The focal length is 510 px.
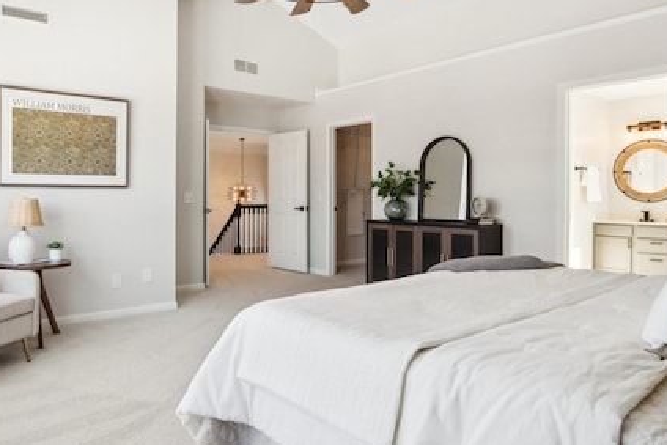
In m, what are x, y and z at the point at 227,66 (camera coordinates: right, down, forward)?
(-1.28, -1.87, 5.93)

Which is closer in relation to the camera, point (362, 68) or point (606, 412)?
point (606, 412)

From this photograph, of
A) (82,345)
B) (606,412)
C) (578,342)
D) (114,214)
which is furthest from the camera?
(114,214)

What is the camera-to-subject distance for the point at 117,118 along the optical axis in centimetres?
443

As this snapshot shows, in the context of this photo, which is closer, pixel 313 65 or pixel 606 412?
pixel 606 412

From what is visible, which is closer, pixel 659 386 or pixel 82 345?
pixel 659 386

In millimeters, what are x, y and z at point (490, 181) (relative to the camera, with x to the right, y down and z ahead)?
(1527, -417, 5219)

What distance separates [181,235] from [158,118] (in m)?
1.56

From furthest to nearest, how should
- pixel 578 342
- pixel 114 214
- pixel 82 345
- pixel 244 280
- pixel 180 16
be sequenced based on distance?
pixel 244 280 > pixel 180 16 > pixel 114 214 > pixel 82 345 > pixel 578 342

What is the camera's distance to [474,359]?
1.29 m

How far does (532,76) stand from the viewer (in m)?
4.83

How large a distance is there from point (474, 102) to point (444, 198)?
104cm

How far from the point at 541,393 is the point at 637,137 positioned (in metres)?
6.00

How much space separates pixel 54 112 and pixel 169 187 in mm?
1212

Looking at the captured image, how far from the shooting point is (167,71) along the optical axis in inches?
186

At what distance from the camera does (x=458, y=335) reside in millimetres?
1486

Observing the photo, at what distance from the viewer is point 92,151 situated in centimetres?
429

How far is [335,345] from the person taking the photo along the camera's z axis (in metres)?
1.50

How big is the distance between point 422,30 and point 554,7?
150 centimetres

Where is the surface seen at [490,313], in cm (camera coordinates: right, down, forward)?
(52, 30, 179)

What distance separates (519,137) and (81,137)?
13.1ft

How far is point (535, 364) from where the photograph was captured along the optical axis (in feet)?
4.15

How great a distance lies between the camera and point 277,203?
750 cm
